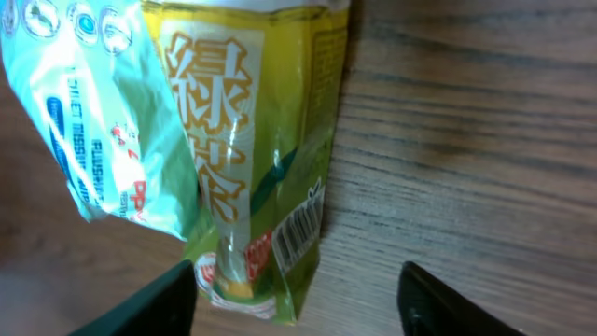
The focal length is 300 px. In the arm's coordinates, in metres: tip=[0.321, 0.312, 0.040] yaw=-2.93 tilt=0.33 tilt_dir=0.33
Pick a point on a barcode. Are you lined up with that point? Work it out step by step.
Barcode: at (295, 234)
Spot straight below the gripper: (314, 236)
Error right in the image ≈ -0.005 m
Error up in the image ≈ 0.005 m
Image right, in the arm's axes = (cos(yaw), sin(yaw)) = (cos(-2.93), sin(-2.93)) = (-0.978, -0.210)
Image up, in the arm's axes = (-sin(yaw), cos(yaw)) = (0.210, -0.978)
Move = error right · image right + error up · image up = -0.005 · (-0.978, -0.210) + 0.005 · (0.210, -0.978) = (0.006, -0.004) m
Target = tip + move = (0.321, 0.312) + (0.006, -0.004) = (0.327, 0.308) m
Distance to move = √(0.006² + (-0.004)²) = 0.007 m
Lined up (within 0.02 m)? 0.007 < 0.02, so yes
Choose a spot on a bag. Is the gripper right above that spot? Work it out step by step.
Bag: at (252, 52)
Spot straight below the gripper: (314, 236)
Error right in the image ≈ -0.011 m
Error up in the image ≈ 0.066 m
Image right, in the arm's axes = (cos(yaw), sin(yaw)) = (cos(-2.93), sin(-2.93)) = (-0.978, -0.210)
Image up, in the arm's axes = (-sin(yaw), cos(yaw)) = (0.210, -0.978)
Move = error right · image right + error up · image up = -0.011 · (-0.978, -0.210) + 0.066 · (0.210, -0.978) = (0.025, -0.062) m
Target = tip + move = (0.321, 0.312) + (0.025, -0.062) = (0.346, 0.250) m
Distance to move = √(0.025² + (-0.062)²) = 0.067 m
Lined up (within 0.02 m)? 0.067 ≥ 0.02, so no
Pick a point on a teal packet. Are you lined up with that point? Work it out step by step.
Teal packet: at (88, 80)
Spot straight below the gripper: (314, 236)
Error right in the image ≈ -0.091 m
Error up in the image ≈ 0.050 m
Image right, in the arm's axes = (cos(yaw), sin(yaw)) = (cos(-2.93), sin(-2.93)) = (-0.978, -0.210)
Image up, in the arm's axes = (-sin(yaw), cos(yaw)) = (0.210, -0.978)
Move = error right · image right + error up · image up = -0.091 · (-0.978, -0.210) + 0.050 · (0.210, -0.978) = (0.099, -0.030) m
Target = tip + move = (0.321, 0.312) + (0.099, -0.030) = (0.420, 0.282) m
Distance to move = √(0.099² + (-0.030)²) = 0.103 m
Lined up (within 0.02 m)? 0.103 ≥ 0.02, so no
